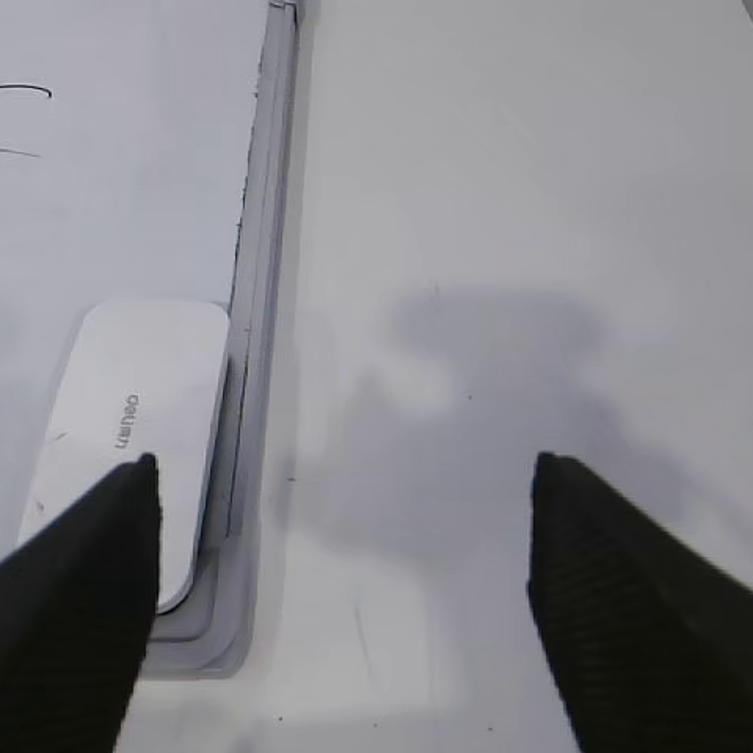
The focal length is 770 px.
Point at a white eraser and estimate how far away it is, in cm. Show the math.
Pixel: (143, 380)
Edge pixels: (46, 435), (209, 461)
Size in pixels = √((209 - 46)² + (461 - 435)²) = 165 px
True size ≈ 6.2 cm
Depth = focal length × true size / size in pixels = 770 × 6.2 / 165 = 28.9 cm
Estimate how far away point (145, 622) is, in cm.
11.1
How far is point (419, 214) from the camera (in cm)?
42.0
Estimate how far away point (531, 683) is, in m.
0.288
